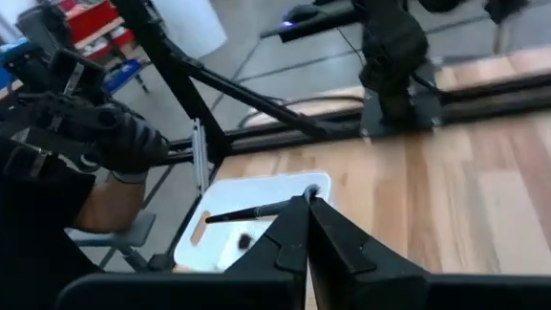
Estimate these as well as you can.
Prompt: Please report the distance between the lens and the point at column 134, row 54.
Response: about 3.688 meters

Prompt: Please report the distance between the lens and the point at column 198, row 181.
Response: about 0.610 meters

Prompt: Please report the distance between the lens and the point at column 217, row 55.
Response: about 3.690 meters

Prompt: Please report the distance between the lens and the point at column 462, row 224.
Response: about 0.360 meters

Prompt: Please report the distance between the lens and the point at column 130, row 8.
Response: about 0.491 meters

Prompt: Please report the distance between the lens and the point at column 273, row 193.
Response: about 0.460 meters

